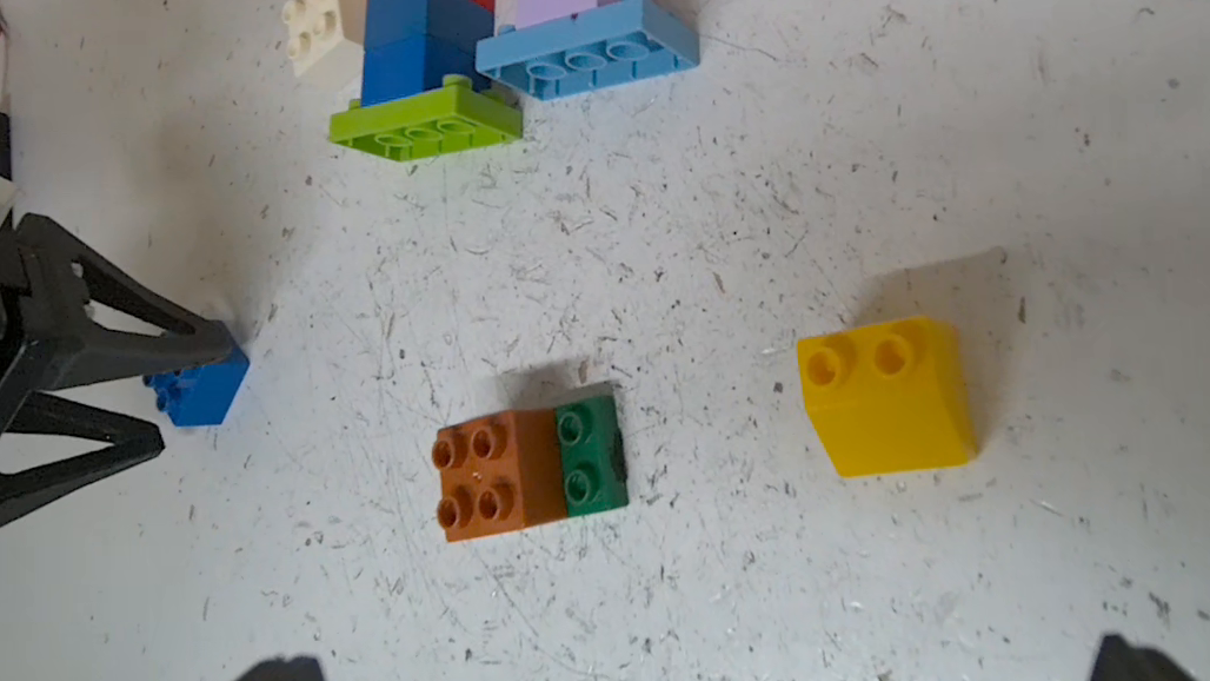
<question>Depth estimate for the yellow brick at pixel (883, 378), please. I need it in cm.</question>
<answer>17.6</answer>
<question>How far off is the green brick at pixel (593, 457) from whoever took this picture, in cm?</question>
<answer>23.8</answer>
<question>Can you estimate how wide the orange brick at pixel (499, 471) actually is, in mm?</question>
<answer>36</answer>
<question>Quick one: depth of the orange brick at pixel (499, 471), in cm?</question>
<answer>23.2</answer>
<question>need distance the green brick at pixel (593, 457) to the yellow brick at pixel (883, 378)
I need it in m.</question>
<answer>0.100</answer>
